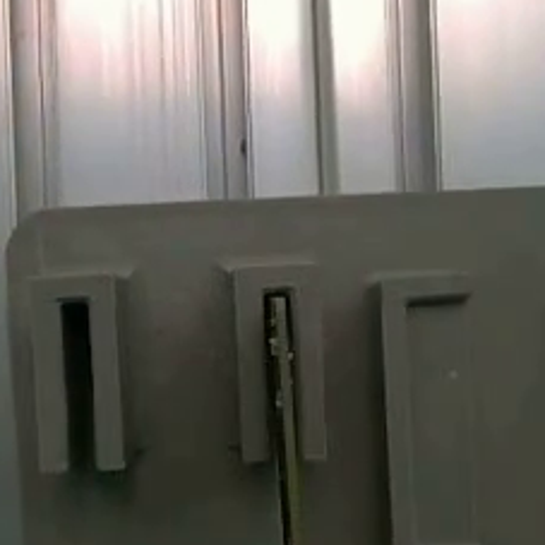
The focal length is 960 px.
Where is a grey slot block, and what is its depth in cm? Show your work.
Position in the image: (426, 320)
Endpoints: (386, 427), (475, 421)
Size in pixels = sqrt((475 - 386)^2 + (427 - 421)^2) = 89 px
Real size: about 1.8 cm
Depth = focal length * real size / size in pixels = 960 * 1.8 / 89 = 19.4 cm
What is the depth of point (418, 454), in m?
0.184
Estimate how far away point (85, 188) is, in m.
0.198
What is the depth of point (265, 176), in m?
0.199
